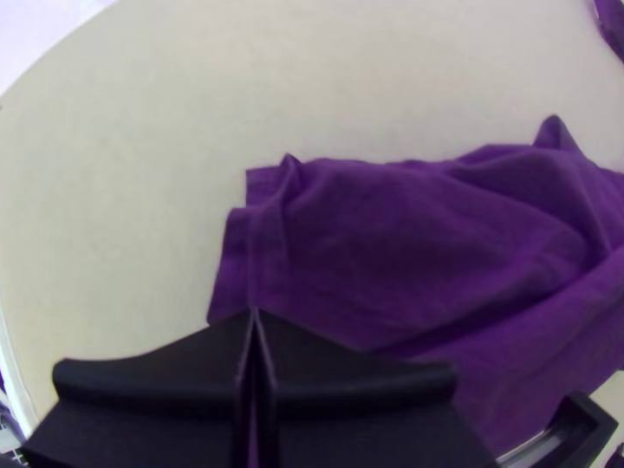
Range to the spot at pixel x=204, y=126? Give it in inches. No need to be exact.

The camera is 7in from the spot at pixel x=204, y=126.

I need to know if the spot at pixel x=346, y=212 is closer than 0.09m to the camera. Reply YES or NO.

NO

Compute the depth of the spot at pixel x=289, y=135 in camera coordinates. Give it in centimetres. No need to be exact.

That's 17cm.

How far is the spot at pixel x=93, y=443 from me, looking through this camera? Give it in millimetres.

About 25mm from the camera.

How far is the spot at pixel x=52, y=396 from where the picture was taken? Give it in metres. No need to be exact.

It's about 0.15m away.

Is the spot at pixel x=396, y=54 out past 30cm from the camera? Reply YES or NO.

NO

